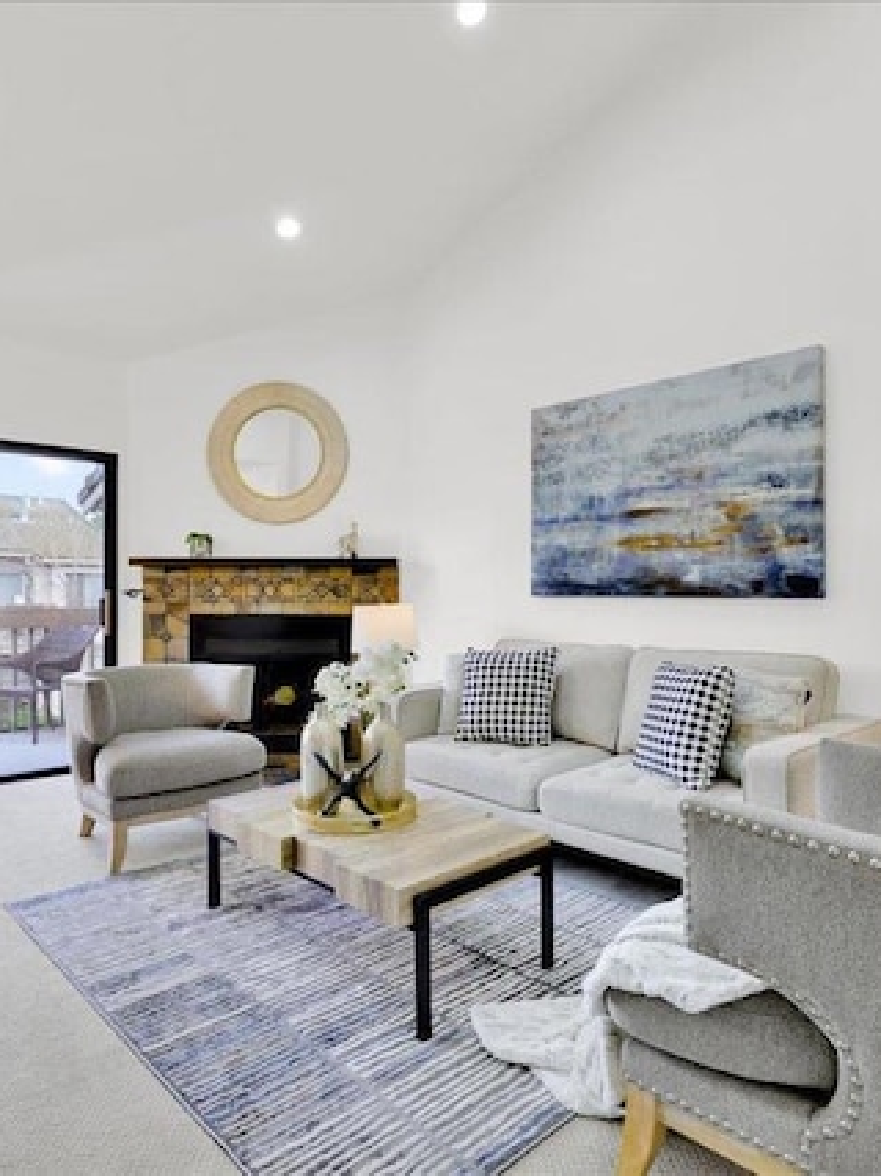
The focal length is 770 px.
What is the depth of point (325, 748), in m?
2.57
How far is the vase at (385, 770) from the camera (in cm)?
257.0
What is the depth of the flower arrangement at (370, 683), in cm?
256.1
